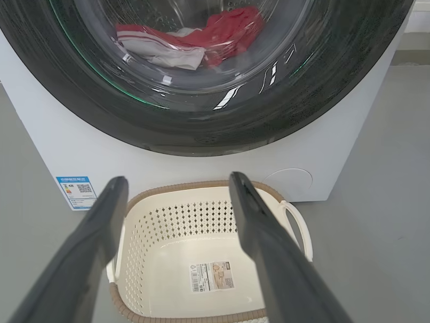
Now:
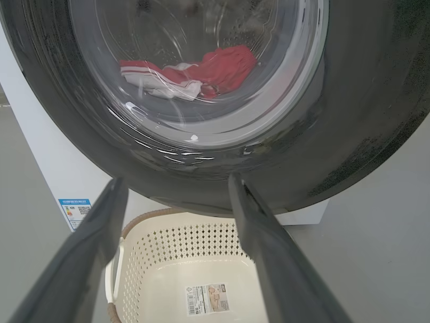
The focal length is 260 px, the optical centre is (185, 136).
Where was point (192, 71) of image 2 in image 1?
[195, 37]
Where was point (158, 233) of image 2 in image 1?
[160, 210]
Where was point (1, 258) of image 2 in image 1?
[1, 236]
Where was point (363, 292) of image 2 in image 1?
[371, 270]
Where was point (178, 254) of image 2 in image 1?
[181, 232]
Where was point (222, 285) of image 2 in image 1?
[226, 262]
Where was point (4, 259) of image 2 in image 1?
[4, 238]
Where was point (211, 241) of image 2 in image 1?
[215, 218]
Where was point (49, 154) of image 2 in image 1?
[44, 130]
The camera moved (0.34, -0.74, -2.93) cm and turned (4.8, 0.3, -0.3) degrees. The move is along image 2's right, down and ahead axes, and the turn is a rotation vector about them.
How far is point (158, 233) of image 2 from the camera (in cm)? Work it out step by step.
Same point in image 1: (160, 210)
Lens distortion: small
Without the rotation = (160, 210) rotated by (-4.8, -0.3, 0.3) degrees = (157, 234)
Parallax in x = 157 − 158 = -1 px, too small to triangulate
Estimated depth ≈ 50.2 cm
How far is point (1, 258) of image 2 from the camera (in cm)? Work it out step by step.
Same point in image 1: (1, 236)
Lens distortion: too large to triangulate
Estimated depth ≈ 55.8 cm
